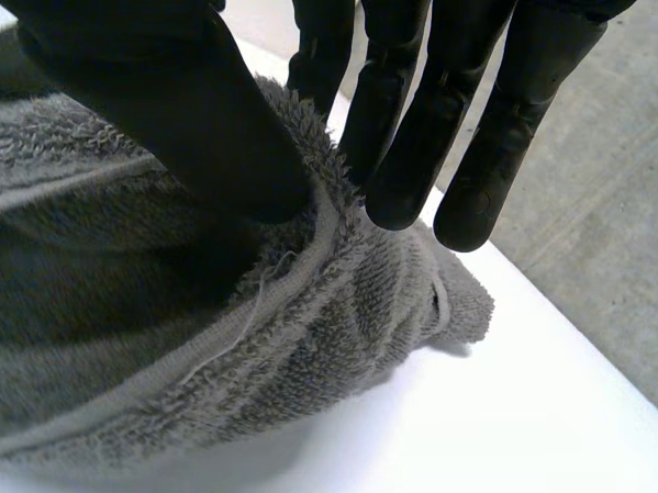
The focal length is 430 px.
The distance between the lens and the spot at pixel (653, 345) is fifty-one centimetres.
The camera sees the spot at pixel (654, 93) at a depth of fifty-one centimetres.
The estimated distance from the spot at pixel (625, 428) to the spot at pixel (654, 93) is thirty-nine centimetres.
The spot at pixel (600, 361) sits fifty-two centimetres from the camera.
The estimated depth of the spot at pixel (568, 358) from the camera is forty-seven centimetres.
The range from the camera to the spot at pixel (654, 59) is fifty-one centimetres.
